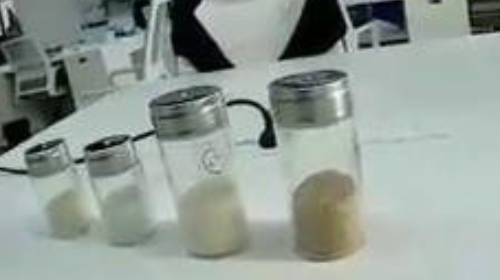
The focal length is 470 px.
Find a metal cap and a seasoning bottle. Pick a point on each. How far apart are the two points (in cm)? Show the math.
Metal cap: at (311, 98), depth ≈ 27.9 cm
Seasoning bottle: at (190, 115), depth ≈ 31.5 cm
Difference across the image ≈ 7.7 cm
Depth difference = 31.5 - 27.9 = 3.6 cm
Straight-line distance = √(difference across the image² + depth difference²) = √(7.7² + 3.6²) = 8.5 cm
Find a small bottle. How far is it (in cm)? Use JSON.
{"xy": [111, 159], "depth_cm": 36.8}
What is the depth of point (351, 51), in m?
1.063
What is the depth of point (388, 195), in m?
0.375
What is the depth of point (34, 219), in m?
0.486
